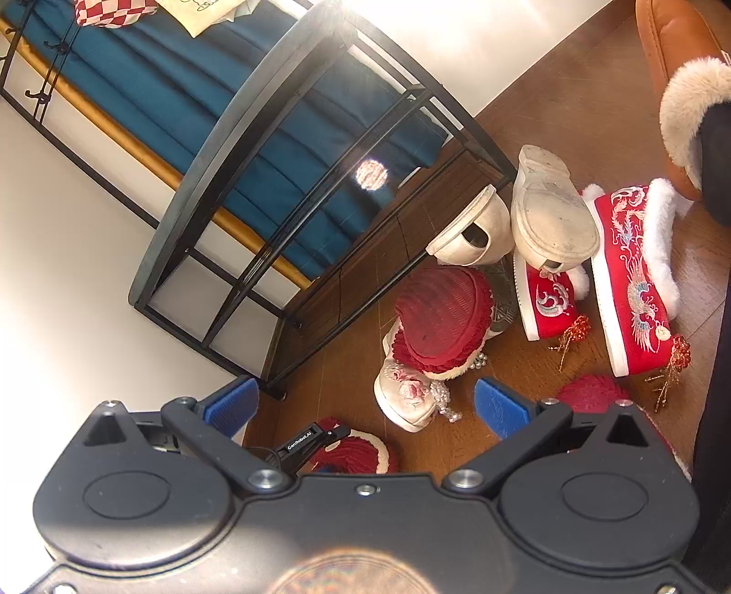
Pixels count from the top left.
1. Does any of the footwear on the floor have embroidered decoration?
Yes, some of the footwear is decorated with embroidery.
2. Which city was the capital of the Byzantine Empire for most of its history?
Constantinople was the capital of the Byzantine Empire for most of its history.
3. Depth check: is the black shoe rack located at (292, 150) in front of pixel (278, 335) from the camera's point of view? Return a boolean.
true
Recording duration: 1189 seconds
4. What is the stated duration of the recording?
The stated duration of the recording is 1189 seconds.
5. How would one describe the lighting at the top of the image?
Very bright, with visible glare.
6. What's the z-distance of pixel (606, 164) from the camera?
42.2 centimetres
7. distance from camera to pixel (553, 223)?
28.1 centimetres
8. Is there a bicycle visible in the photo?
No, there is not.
